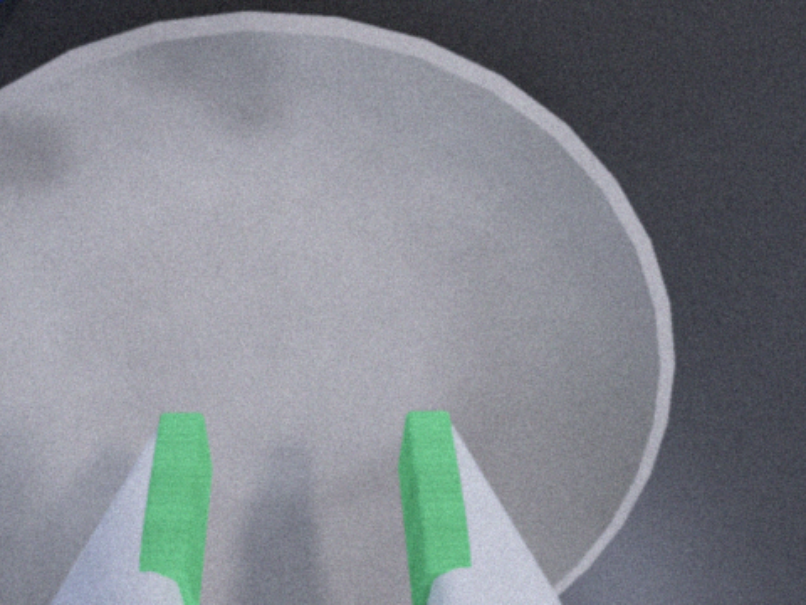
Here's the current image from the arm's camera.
How far off are the gripper fingertips from the bowl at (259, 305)? (Unit: m)
0.052
What's the lateral misalignment of the spot at (0, 31) relative to the jaws? (Unit: m)
0.063 left
how far ahead along the gripper direction is the spot at (0, 31)
(Unit: m)
0.073
Along the approach direction, how far is the spot at (783, 126) past the fingertips? (Unit: m)
0.069
